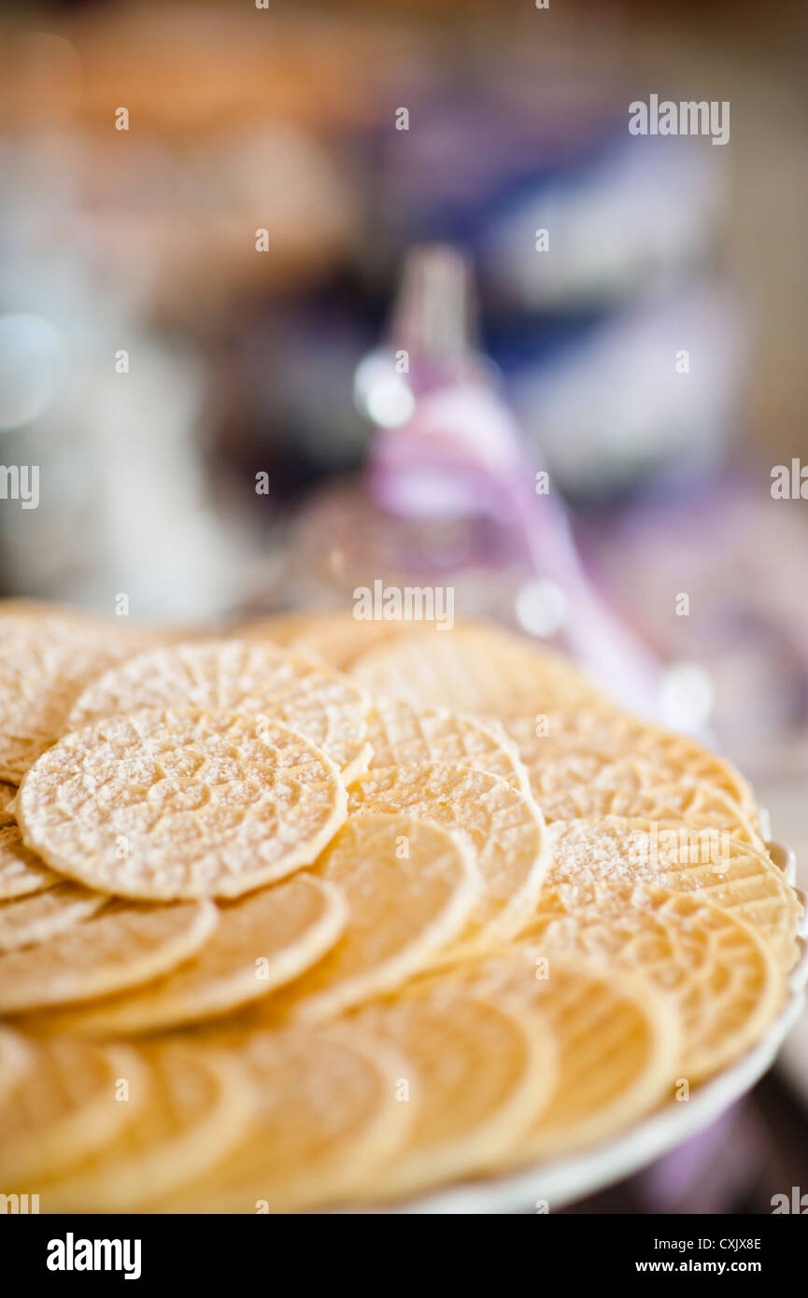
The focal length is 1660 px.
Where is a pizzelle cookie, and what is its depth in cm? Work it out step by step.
Location: (180, 805)
Edge pixels: (17, 811), (345, 799)
Span in the image = √((345 - 17)² + (811 - 799)²) = 328 px
Real span ≈ 12.0 cm
Distance from the camera = focal length × real span / span in the image = 1660 × 12.0 / 328 = 60.7 cm
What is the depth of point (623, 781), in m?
0.68
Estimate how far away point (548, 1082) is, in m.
0.52
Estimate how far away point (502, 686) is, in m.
0.76
